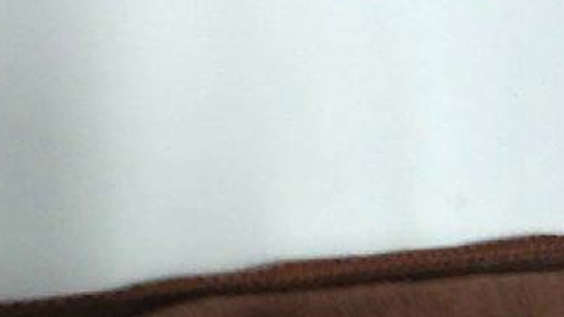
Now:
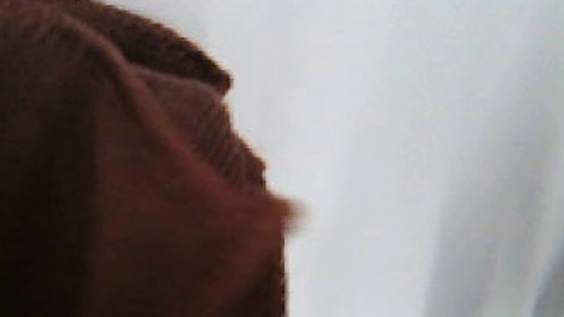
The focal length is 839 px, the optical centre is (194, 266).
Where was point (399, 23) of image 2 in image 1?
out of view
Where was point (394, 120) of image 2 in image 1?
out of view
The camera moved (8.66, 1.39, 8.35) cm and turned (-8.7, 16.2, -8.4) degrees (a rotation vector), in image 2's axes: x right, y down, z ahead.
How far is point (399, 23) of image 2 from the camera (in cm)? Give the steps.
Same point in image 1: out of view, so can't triangulate
Depth by eye ≈ 21.4 cm
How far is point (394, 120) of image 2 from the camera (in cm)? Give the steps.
Same point in image 1: out of view, so can't triangulate
Depth by eye ≈ 22.1 cm
